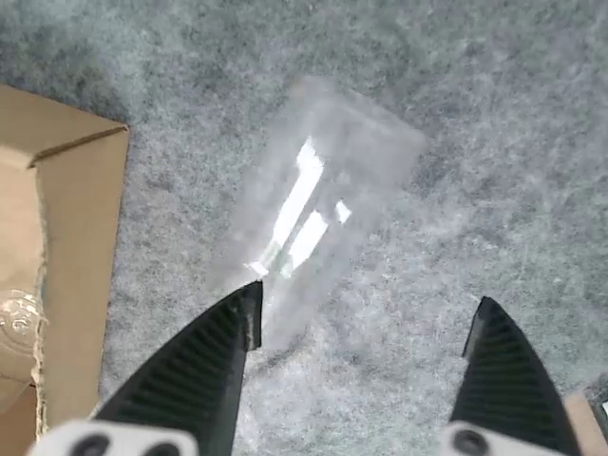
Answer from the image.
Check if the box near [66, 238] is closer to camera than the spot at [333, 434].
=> Yes.
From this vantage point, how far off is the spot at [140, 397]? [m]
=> 0.085 m.
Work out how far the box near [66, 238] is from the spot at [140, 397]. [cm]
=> 8.9 cm.
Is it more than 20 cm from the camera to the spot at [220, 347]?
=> No.
